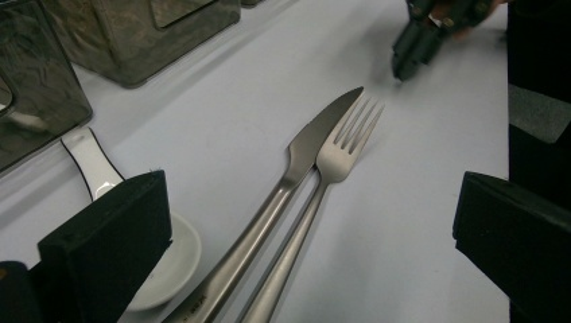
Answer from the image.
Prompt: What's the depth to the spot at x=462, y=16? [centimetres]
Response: 21.0

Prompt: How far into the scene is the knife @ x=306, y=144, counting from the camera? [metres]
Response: 0.192

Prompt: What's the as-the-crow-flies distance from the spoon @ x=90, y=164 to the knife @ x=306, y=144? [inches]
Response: 4.9

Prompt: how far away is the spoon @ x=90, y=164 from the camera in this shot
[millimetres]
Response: 158

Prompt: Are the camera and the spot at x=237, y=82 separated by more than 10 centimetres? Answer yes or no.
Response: Yes

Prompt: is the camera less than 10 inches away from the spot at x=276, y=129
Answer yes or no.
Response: Yes

